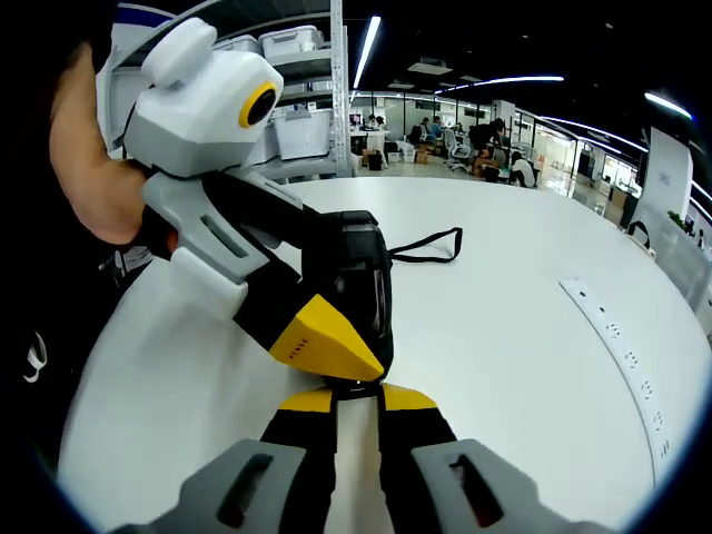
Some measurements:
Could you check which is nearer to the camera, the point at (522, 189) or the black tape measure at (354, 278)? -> black tape measure at (354, 278)
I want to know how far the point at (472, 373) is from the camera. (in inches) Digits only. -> 5.2
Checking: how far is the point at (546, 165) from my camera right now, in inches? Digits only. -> 141.8
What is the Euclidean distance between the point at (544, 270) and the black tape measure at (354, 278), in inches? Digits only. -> 9.9
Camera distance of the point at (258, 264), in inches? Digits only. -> 3.4
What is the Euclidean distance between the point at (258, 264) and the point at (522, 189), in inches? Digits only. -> 28.9
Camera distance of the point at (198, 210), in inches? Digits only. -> 3.1
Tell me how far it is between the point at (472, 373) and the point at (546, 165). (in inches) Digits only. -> 233.5
